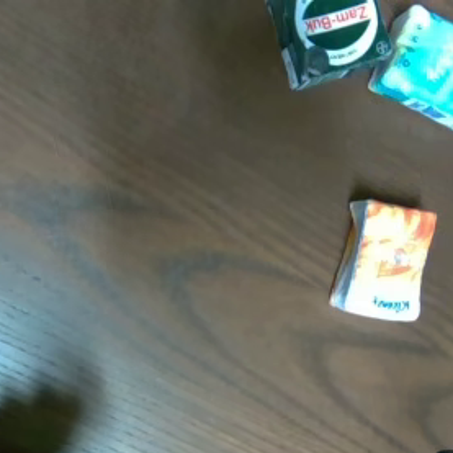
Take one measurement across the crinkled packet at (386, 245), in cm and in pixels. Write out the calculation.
Physical span ≈ 7.1 cm
Edge pixels: (372, 316), (394, 207)
Span in pixels = √((394 − 372)² + (316 − 207)²) = 111 px
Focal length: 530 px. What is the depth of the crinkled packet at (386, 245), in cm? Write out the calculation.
Distance = focal length × physical span ÷ span in pixels = 530 × 7.1 ÷ 111 = 33.9 cm
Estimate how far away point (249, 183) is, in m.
0.35
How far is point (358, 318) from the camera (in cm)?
37.3
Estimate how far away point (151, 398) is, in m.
0.35
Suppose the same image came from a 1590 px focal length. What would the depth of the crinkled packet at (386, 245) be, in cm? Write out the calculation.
Distance = focal length × physical span ÷ span in pixels = 1590 × 7.1 ÷ 111 = 101.7 cm
